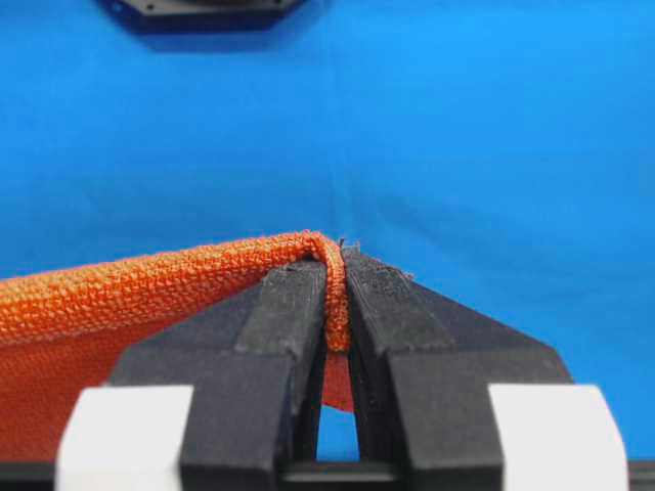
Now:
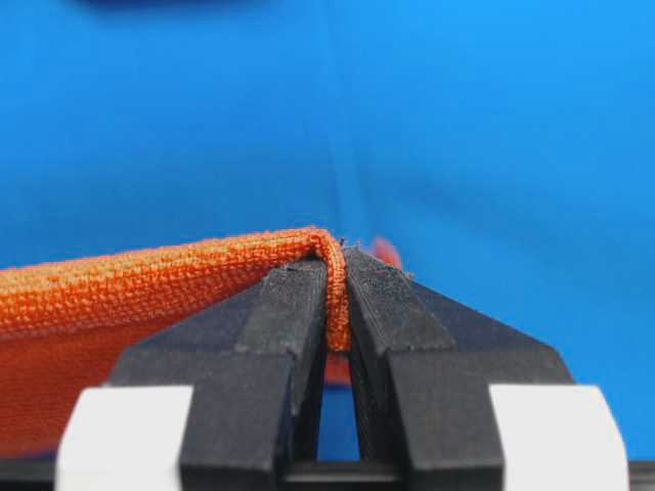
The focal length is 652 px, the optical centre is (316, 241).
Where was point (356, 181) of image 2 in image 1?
[340, 208]
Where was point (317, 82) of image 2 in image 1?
[313, 129]
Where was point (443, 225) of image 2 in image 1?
[405, 244]
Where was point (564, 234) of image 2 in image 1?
[496, 256]
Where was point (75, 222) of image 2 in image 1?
[119, 228]
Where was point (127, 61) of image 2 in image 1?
[162, 104]
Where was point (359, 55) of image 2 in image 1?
[347, 110]
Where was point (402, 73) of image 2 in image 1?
[380, 125]
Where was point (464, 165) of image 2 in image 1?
[423, 199]
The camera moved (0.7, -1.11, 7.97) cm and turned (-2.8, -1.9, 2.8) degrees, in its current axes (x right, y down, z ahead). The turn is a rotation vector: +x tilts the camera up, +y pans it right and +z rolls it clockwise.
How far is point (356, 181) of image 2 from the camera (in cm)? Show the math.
Same point in image 1: (340, 208)
Lens distortion: small
Without the rotation = (340, 208) rotated by (2.8, 1.9, -2.8) degrees = (359, 174)
Shift in y = 174 - 181 = -7 px, too small to triangulate
Estimated depth ≈ 27.9 cm
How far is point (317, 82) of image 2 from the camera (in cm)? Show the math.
Same point in image 1: (313, 129)
Lens distortion: small
Without the rotation = (313, 129) rotated by (2.8, 1.9, -2.8) degrees = (328, 96)
Shift in y = 96 - 82 = 14 px
Pixels from centre = 96 - 241 = -145 px
Depth = (focal length * move down - pixels from centre * move ahead) / shift = (652 * (-1.11) - (-145) * 7.97) / 14 = (-723.72 - (-1155.65)) / 14 = 431.93 / 14 = 30.9 cm
